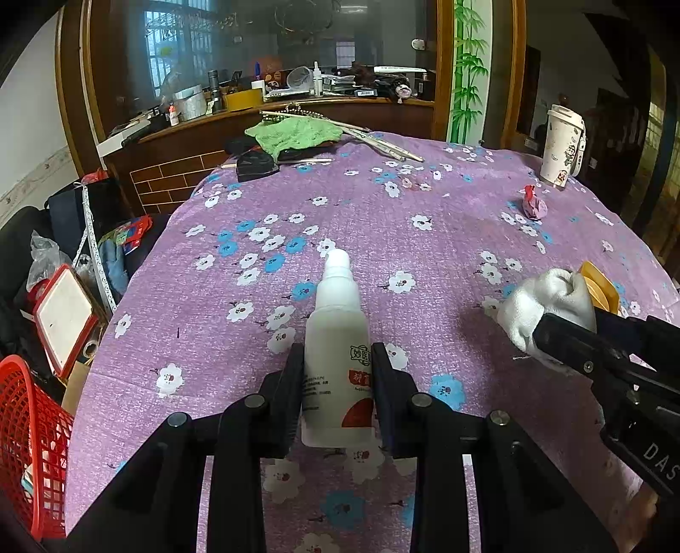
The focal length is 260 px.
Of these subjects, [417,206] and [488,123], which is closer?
[417,206]

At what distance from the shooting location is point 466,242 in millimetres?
246

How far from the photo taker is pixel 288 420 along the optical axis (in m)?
0.074

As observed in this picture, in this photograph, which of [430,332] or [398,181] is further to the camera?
[398,181]

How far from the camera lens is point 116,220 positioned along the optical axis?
0.762m

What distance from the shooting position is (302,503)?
100 millimetres

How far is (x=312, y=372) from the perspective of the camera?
9.9cm

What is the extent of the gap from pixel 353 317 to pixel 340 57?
857 millimetres

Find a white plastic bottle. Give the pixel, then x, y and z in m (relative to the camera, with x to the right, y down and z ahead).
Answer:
(336,340), at (-0.001, 0.023, 0.104)

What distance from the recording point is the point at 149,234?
26.90 inches

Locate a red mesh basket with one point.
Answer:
(30,443)

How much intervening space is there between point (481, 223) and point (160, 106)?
1090 mm

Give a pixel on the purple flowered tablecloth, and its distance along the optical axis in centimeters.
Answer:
(425, 238), 24.9 centimeters

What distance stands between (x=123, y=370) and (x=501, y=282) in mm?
334

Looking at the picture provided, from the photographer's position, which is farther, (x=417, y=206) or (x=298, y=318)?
(x=417, y=206)

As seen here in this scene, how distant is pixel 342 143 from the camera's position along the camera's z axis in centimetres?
44.9

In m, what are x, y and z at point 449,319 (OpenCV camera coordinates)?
(0.083, 0.027, 0.181)

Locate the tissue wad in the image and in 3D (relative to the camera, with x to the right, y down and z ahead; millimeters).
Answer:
(548, 302), at (100, 9, 94)

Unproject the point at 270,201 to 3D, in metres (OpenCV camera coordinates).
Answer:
(-0.085, -0.102, 0.312)

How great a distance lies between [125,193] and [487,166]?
1241 millimetres

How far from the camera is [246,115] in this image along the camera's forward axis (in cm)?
56.5
